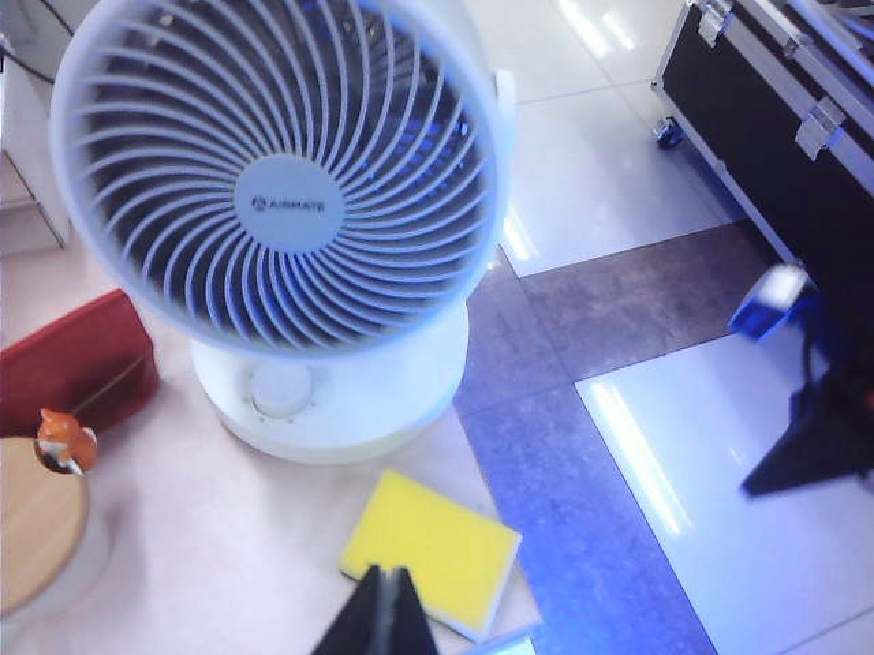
- Shifting the gripper to the camera's left: is that moving closer to the red pouch?
- yes
- Someone faces the lens and wants the yellow cleaning sponge. Starting from the white fan, which way should they reach, their left or right?
- left
- On a slide of this picture viewed from its reverse side, which way from the white fan is the red pouch, left or right?
- right
- If the yellow cleaning sponge and the white fan swapped places, would the yellow cleaning sponge end up farther from the camera than it is now?
- no
- If I tell someone to run a cable straight from the camera to one object, which needs less cable, the red pouch or the white fan?
- the white fan
